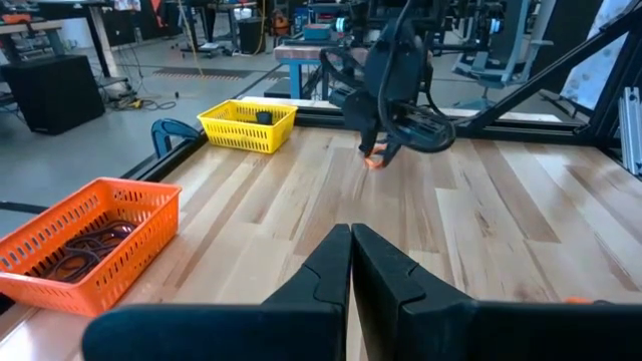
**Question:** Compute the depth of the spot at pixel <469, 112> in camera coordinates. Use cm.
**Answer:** ~71.4 centimetres.

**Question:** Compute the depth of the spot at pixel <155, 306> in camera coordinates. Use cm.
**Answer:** ~3.5 centimetres.

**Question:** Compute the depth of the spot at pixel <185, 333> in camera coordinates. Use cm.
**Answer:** ~3.5 centimetres.

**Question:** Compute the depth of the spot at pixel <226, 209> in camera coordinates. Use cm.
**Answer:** ~42.8 centimetres.

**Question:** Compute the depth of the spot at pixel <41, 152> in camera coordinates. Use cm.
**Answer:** ~254.7 centimetres.

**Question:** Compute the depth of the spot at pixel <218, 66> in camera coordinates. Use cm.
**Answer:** ~504.8 centimetres.

